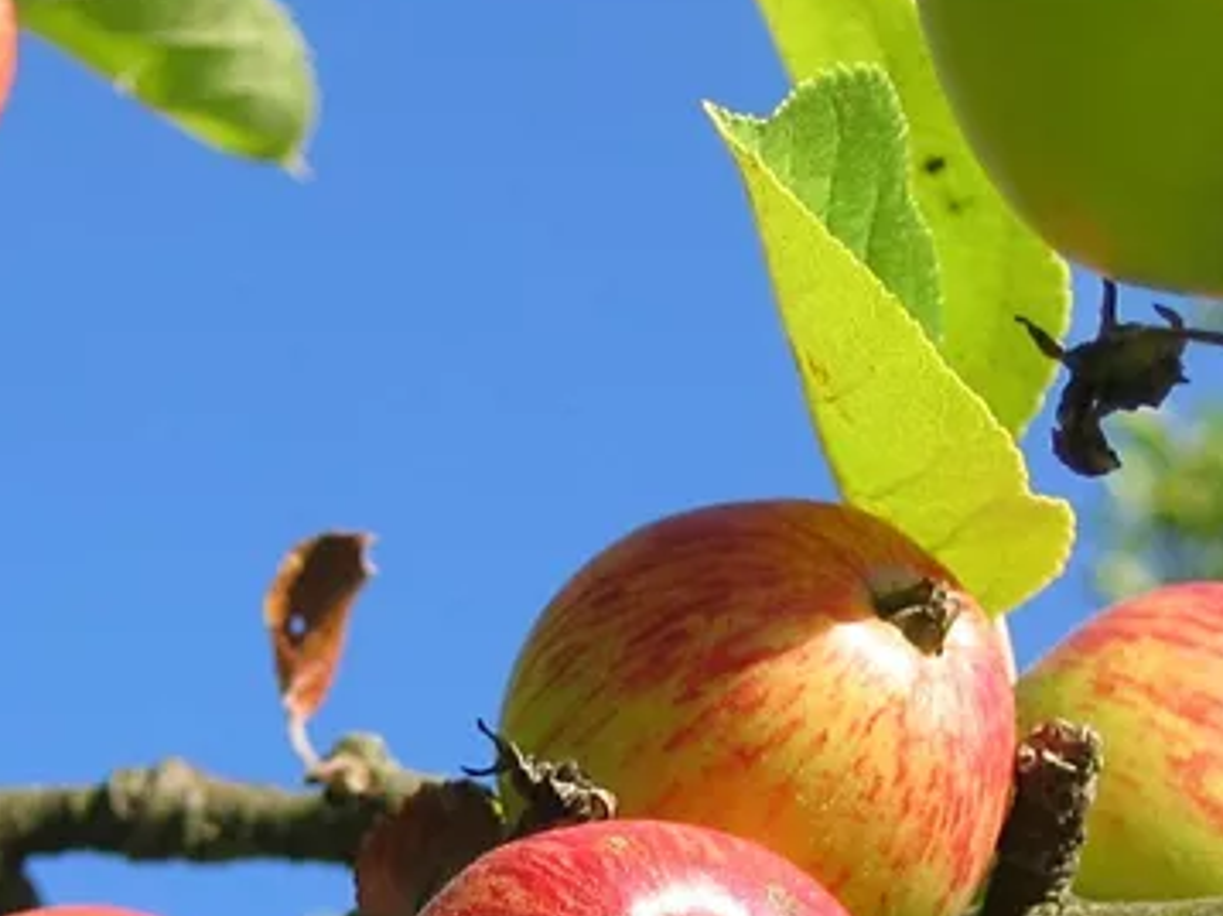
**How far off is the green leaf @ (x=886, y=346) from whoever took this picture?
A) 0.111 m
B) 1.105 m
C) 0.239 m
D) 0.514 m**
D

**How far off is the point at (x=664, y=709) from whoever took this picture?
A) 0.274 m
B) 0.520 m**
B

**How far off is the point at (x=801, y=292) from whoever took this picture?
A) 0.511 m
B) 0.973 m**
A

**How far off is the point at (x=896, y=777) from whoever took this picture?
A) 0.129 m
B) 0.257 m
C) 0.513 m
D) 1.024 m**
C

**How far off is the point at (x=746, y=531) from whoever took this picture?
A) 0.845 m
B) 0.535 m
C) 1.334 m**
B

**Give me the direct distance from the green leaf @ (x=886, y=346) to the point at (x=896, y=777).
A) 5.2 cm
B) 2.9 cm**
A

